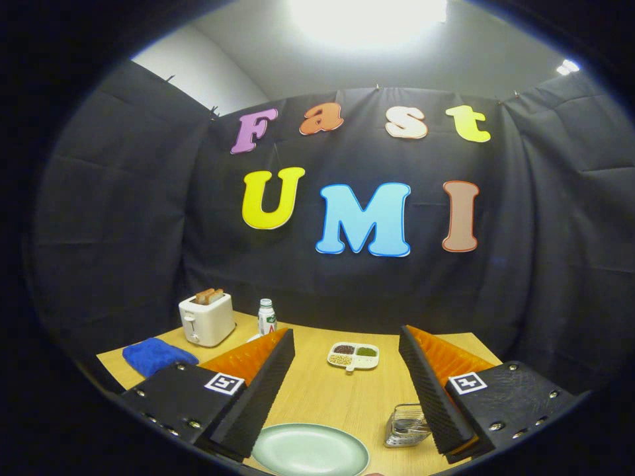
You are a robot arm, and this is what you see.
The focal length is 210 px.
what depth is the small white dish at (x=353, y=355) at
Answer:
It's roughly 53 cm from the lens.
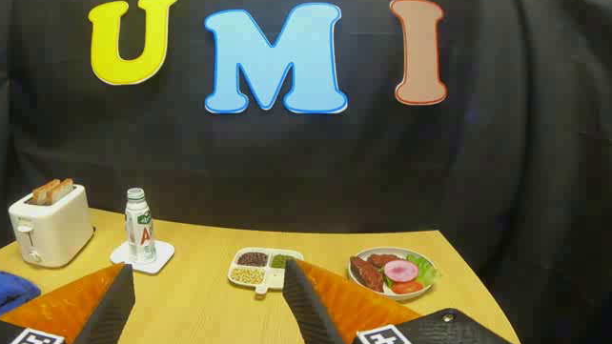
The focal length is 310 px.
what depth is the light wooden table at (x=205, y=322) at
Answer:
It's roughly 43 cm from the lens.
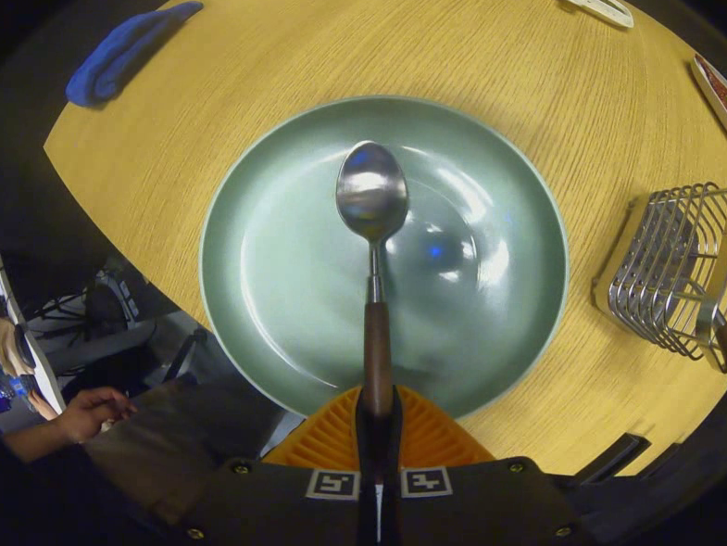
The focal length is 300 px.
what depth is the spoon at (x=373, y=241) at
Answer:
It's roughly 15 cm from the lens.
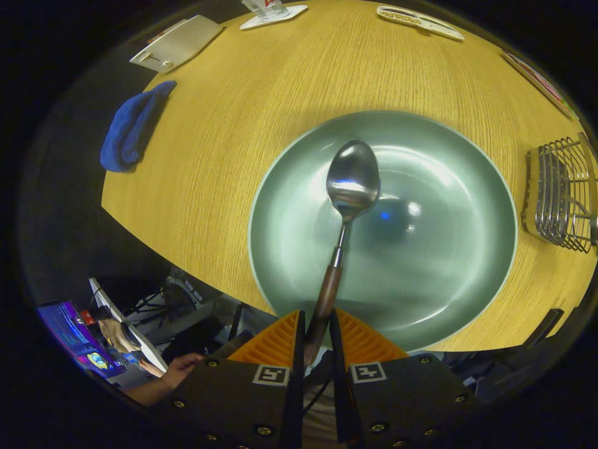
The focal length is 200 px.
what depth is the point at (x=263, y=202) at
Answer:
It's roughly 14 cm from the lens.
